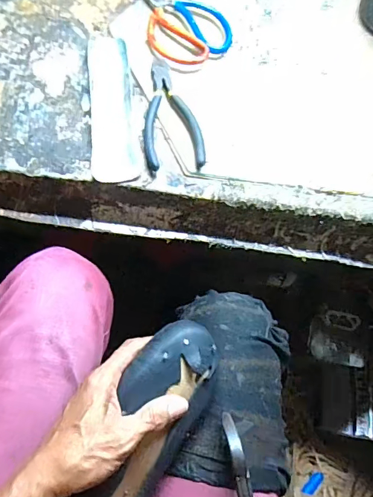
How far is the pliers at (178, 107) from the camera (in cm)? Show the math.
Opposite edges: (155, 58), (199, 170)
Physical span across the view ≈ 13.7 cm
Span in the image = √((199 - 155)² + (170 - 58)²) = 120 px
Focal length ≈ 410 px
Distance from the camera = focal length × physical span / span in the image = 410 × 13.7 / 120 = 46.8 cm
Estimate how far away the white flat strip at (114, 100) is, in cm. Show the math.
Opposite edges: (110, 36), (114, 183)
Physical span across the view ≈ 16.9 cm
Span in the image = √((114 - 110)² + (183 - 36)²) = 147 px
Distance from the camera = focal length × physical span / span in the image = 410 × 16.9 / 147 = 47.1 cm
